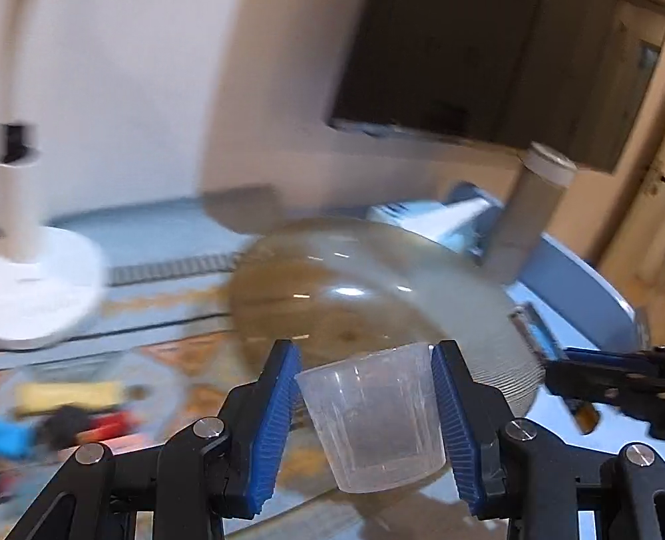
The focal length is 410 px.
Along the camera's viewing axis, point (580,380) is 164 mm out.
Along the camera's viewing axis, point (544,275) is 550 mm out.
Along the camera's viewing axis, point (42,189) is 351 mm out.
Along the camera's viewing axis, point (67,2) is 253 mm out.
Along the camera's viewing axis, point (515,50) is 447 mm out.
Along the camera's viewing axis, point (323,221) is 401 mm out.
